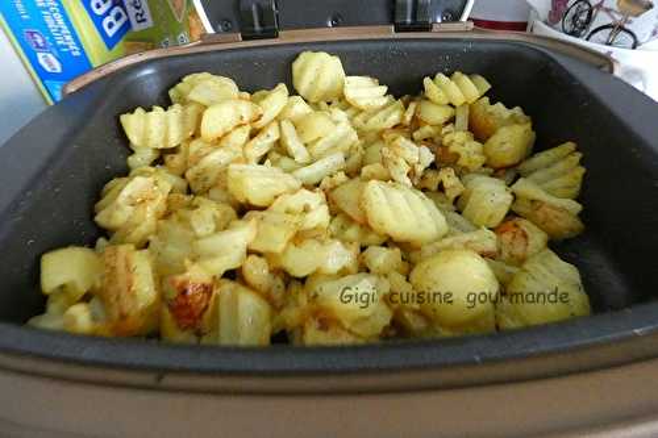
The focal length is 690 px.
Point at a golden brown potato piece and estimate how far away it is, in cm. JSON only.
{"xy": [129, 291], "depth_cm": 31.4}
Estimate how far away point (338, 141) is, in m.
0.426
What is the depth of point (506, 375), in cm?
23.9
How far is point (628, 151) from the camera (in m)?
0.355
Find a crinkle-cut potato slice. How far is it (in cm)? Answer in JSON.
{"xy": [540, 291], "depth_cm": 32.8}
